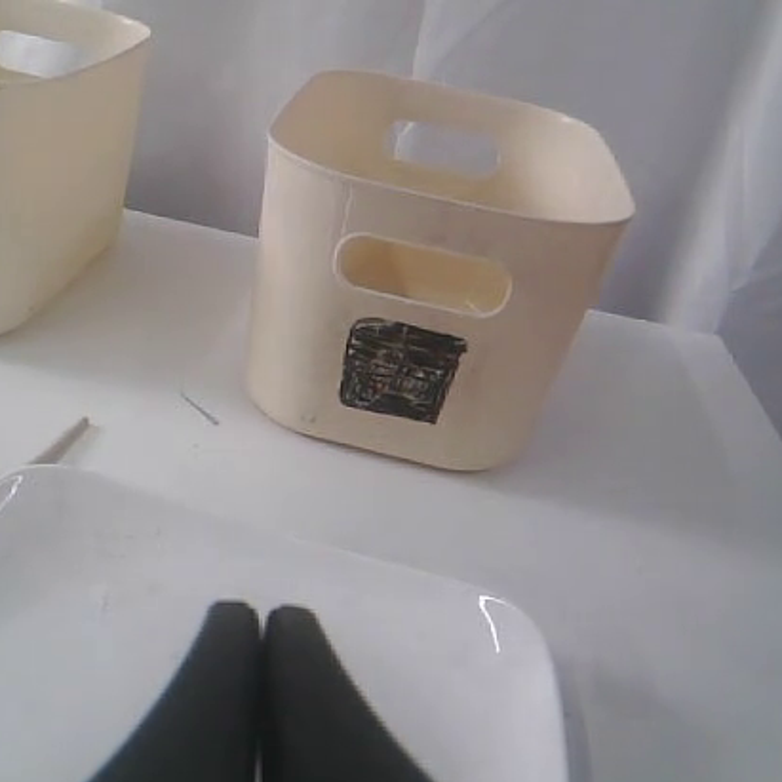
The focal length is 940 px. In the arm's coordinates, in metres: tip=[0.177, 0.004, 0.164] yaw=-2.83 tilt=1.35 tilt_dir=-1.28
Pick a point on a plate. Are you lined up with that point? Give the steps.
Plate: pixel (39, 649)
Spot straight below the gripper: below the picture
Error right in the picture ≈ -0.059 m
Error up in the picture ≈ 0.155 m
Picture right, in the arm's axes = (cos(yaw), sin(yaw)) = (cos(-2.83), sin(-2.83)) = (-0.952, -0.307)
Picture up, in the arm's axes = (-sin(yaw), cos(yaw)) = (0.307, -0.952)
Move = error right × picture right + error up × picture up = -0.059 × (-0.952, -0.307) + 0.155 × (0.307, -0.952) = (0.104, -0.129) m
New position = tip + move = (0.177, 0.004) + (0.104, -0.129) = (0.281, -0.125) m
Length of the move = √(0.104² + (-0.129)²) = 0.166 m
Lined up (within 0.02 m)? 0.166 ≥ 0.02, so no
